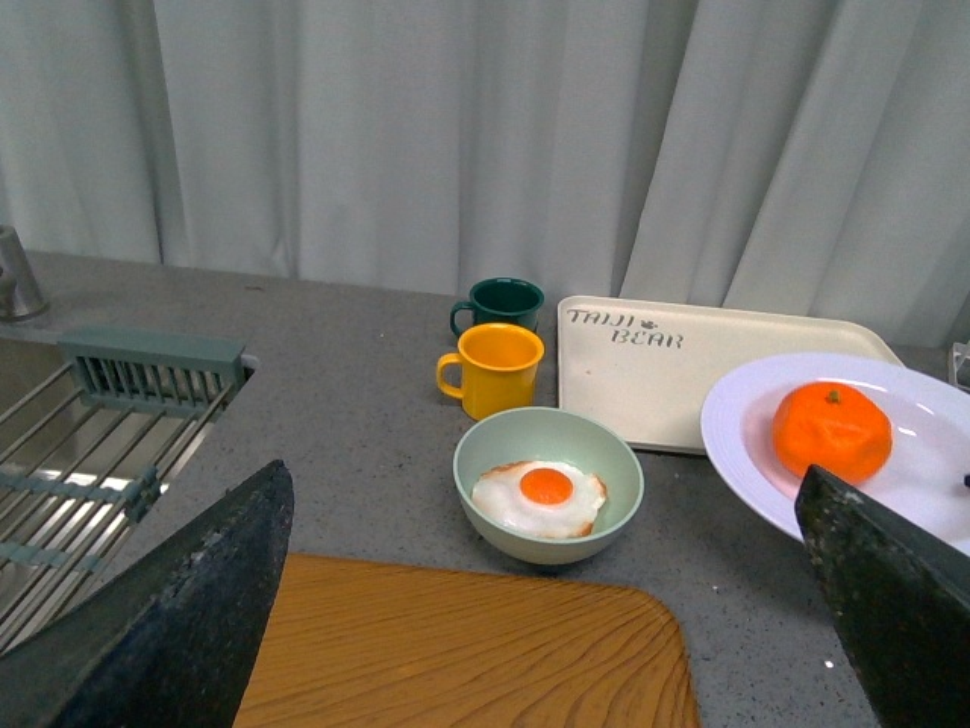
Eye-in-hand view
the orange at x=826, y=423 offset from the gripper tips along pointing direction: 283 mm
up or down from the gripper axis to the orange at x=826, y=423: down
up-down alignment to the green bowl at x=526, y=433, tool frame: 216 mm down
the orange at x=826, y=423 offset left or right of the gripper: 241 mm right
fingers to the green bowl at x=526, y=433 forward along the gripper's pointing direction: 316 mm
